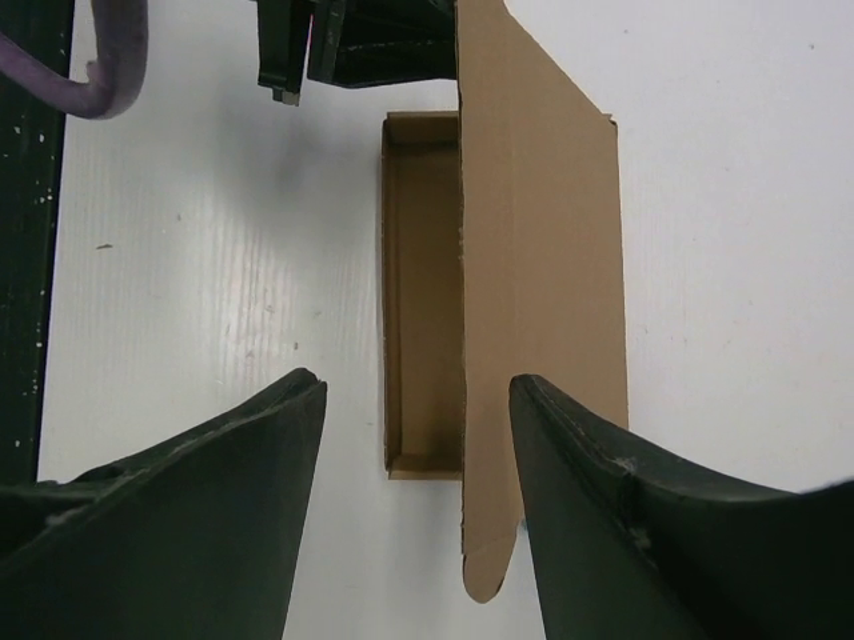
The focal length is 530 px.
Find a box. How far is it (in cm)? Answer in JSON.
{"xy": [502, 234], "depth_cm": 18.4}
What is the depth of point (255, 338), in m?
0.307
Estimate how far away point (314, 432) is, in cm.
13.8
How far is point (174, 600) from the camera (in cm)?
6.6
